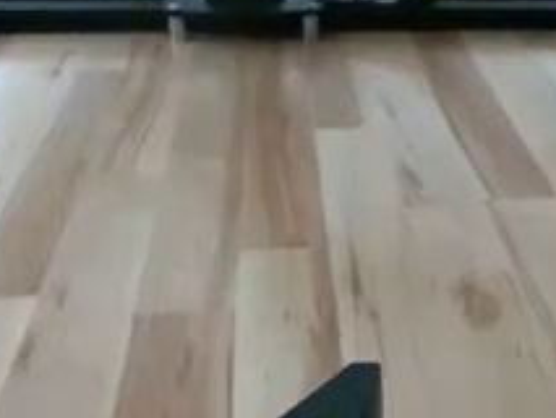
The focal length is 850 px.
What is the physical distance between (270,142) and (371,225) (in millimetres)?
122

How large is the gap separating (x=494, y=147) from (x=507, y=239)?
114 millimetres

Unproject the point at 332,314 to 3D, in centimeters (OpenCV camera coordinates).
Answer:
(2.5, 4.7, 37.8)

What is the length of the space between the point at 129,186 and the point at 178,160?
41 millimetres

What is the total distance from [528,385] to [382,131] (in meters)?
0.256

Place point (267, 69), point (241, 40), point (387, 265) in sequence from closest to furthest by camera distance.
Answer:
point (387, 265) → point (267, 69) → point (241, 40)

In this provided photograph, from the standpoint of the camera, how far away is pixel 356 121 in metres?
0.570

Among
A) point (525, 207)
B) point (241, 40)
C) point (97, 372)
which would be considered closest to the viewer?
point (97, 372)

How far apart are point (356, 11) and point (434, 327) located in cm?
43.2

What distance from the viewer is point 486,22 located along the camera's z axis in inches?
29.30

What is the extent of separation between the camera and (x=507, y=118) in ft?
1.866

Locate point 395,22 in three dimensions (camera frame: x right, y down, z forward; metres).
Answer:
(0.104, -0.162, 0.743)

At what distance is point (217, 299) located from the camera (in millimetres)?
394

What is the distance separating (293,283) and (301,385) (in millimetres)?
73

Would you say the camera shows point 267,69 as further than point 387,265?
Yes

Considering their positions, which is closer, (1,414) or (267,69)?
(1,414)

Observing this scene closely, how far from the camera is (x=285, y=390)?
0.335m

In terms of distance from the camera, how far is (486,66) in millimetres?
661

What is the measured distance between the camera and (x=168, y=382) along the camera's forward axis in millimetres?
345

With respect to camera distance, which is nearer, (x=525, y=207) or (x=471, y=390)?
(x=471, y=390)

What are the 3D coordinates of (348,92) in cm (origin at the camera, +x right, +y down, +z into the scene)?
(5.3, -8.3, 61.4)

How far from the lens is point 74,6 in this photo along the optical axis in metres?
0.745

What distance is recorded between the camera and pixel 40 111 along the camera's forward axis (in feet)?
1.954
